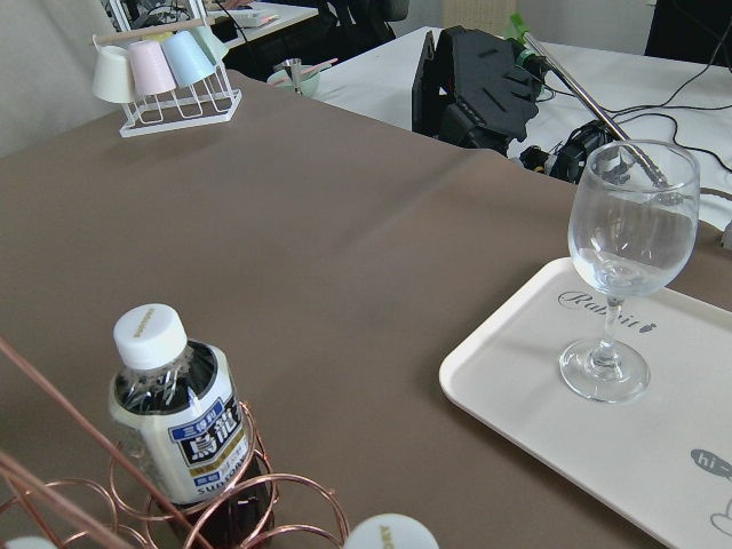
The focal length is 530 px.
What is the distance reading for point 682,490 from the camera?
0.361 m

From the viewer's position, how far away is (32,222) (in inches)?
32.97

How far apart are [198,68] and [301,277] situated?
0.569 meters

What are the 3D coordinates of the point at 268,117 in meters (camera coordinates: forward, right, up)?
(1.011, -0.190, 0.298)

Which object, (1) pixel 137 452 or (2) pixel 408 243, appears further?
(2) pixel 408 243

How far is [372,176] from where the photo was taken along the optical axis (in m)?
0.768

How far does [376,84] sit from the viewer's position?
4.340 feet

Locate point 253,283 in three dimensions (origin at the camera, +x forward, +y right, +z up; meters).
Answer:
(0.622, -0.134, -0.012)

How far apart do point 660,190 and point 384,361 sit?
0.279 m

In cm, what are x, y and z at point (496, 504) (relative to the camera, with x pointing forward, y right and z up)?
(37.7, 9.2, -16.6)

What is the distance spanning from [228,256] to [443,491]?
1.340 feet

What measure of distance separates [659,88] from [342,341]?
3.075ft

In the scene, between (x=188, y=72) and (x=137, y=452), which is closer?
(x=137, y=452)

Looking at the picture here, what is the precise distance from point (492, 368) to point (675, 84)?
0.931 meters

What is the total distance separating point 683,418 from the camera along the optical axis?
40.2 cm

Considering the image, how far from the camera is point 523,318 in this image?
50.8cm

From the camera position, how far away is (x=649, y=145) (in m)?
0.340

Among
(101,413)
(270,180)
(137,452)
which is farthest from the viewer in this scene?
(270,180)

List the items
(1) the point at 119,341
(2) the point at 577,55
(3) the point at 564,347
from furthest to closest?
(2) the point at 577,55 → (3) the point at 564,347 → (1) the point at 119,341

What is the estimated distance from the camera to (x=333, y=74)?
1433 mm

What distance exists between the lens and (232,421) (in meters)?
0.274

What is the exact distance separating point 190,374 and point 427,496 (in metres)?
0.218
